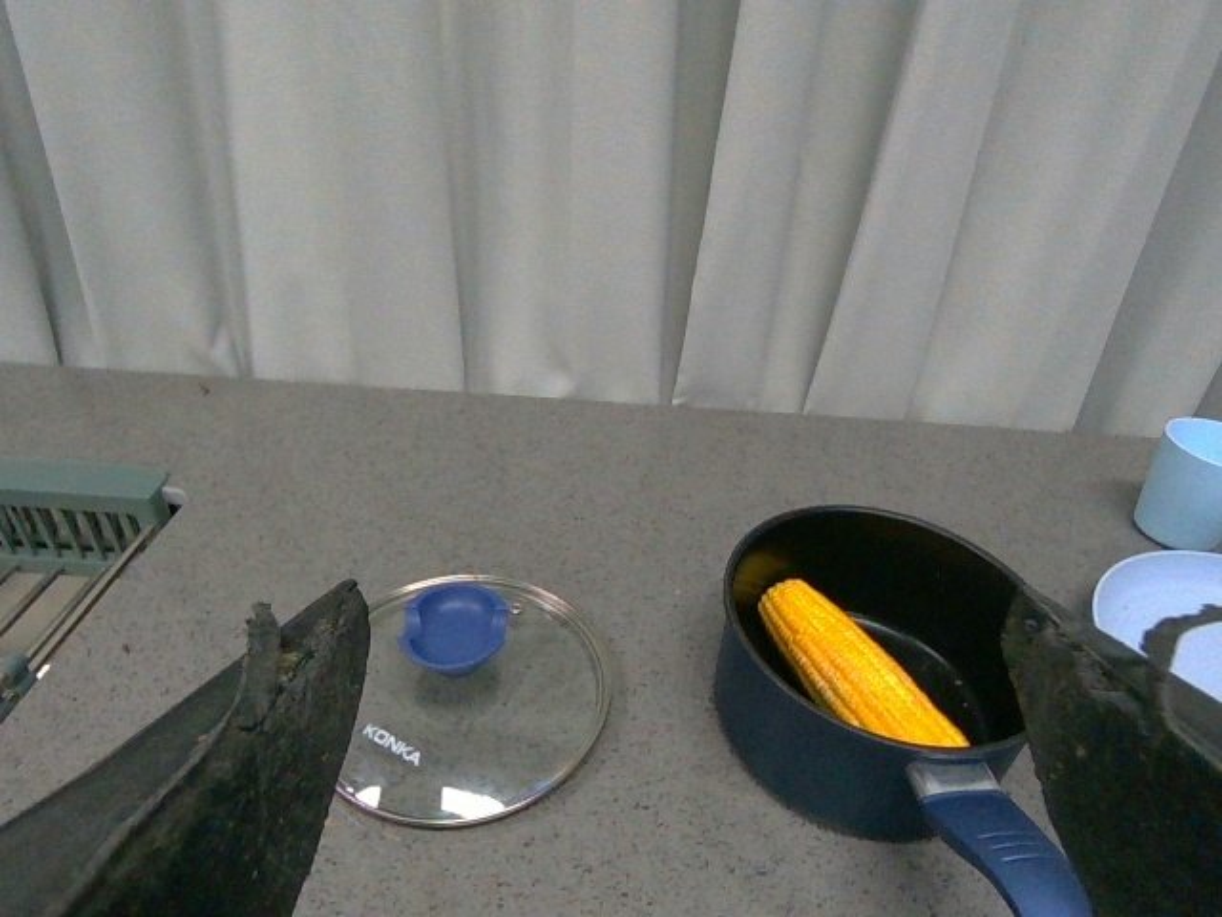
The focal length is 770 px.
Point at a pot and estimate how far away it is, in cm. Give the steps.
Position in the image: (930, 597)
Edge pixels: (864, 835), (992, 557)
Apparent span = sqrt((992 - 864)^2 + (835 - 557)^2) = 306 px
Actual span: about 16.2 cm
Depth = focal length * actual span / apparent span = 770 * 16.2 / 306 = 40.8 cm
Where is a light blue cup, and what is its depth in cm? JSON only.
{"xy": [1177, 511], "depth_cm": 57.2}
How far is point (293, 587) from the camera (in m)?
0.495
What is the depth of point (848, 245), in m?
0.643
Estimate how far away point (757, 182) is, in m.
0.597
